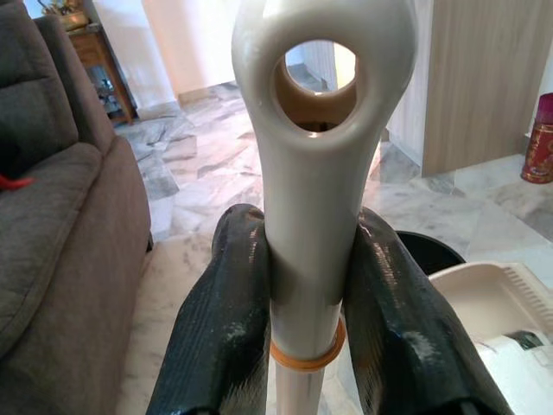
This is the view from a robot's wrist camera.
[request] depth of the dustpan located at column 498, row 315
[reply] Somewhere near 20.2 inches.
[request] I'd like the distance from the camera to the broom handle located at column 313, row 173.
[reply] Roughly 2.5 inches.
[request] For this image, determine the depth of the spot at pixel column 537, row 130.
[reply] It's roughly 46.7 inches from the lens.
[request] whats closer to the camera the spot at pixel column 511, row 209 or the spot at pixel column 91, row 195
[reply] It looks like the spot at pixel column 91, row 195 is nearer.
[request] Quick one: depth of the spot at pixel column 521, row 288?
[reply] Approximately 20.2 inches.
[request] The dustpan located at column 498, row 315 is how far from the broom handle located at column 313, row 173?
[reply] The distance is about 22.5 inches.
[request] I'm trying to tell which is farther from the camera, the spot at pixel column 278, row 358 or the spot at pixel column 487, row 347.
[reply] That would be the spot at pixel column 487, row 347.
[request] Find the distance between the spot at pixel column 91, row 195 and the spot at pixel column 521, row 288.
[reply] approx 35.1 inches
